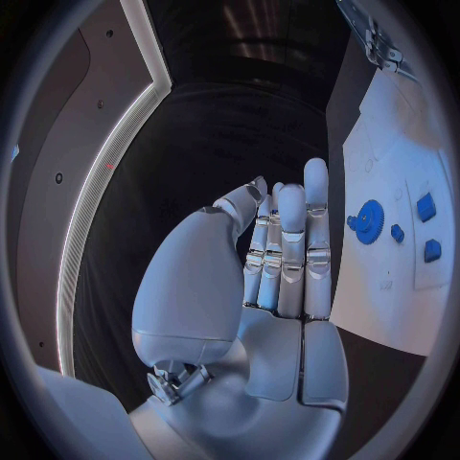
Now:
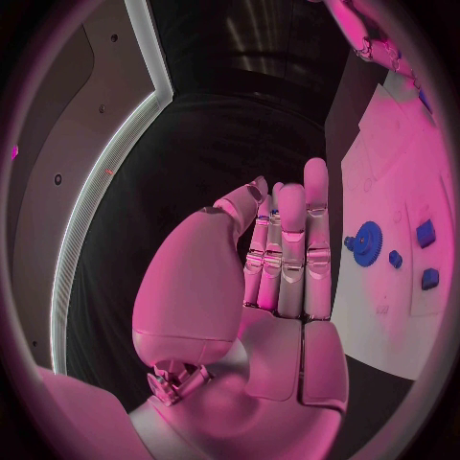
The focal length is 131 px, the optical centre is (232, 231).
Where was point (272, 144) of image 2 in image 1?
[273, 130]
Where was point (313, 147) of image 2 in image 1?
[315, 132]
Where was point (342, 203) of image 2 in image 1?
[344, 185]
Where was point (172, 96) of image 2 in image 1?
[171, 86]
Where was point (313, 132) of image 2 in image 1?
[314, 118]
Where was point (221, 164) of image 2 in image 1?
[223, 151]
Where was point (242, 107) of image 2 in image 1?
[242, 95]
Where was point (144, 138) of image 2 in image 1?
[143, 131]
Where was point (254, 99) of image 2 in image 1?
[254, 86]
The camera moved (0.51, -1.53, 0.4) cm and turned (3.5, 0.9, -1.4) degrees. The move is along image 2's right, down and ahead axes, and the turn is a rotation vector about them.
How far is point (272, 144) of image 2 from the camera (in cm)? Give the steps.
Match in image 1: (273, 130)
Lens distortion: too large to triangulate
Depth by eye ≈ 67.7 cm
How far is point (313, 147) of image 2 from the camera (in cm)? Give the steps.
Match in image 1: (315, 132)
Lens distortion: too large to triangulate
Depth by eye ≈ 63.1 cm
